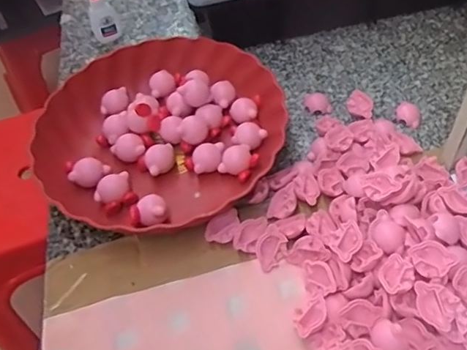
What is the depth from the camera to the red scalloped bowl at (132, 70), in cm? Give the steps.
Opposite edges: (31, 139), (285, 137)
Real size parallel to the image plane ≈ 26.3 cm
Size in pixels = √((285 - 31)² + (139 - 137)²) = 254 px
Focal length ≈ 500 px
Depth = focal length × real size / size in pixels = 500 × 26.3 / 254 = 51.8 cm
